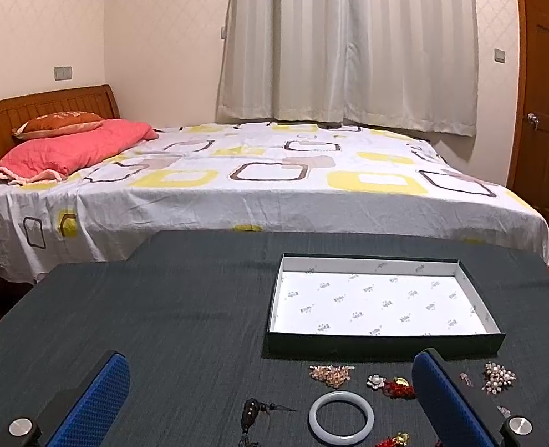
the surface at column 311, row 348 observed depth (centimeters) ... 39.9
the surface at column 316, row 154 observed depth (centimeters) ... 123.6
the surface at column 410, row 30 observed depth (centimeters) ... 175.4
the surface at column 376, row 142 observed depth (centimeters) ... 160.2
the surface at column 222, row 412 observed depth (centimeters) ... 32.2
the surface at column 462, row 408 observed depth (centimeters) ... 7.1
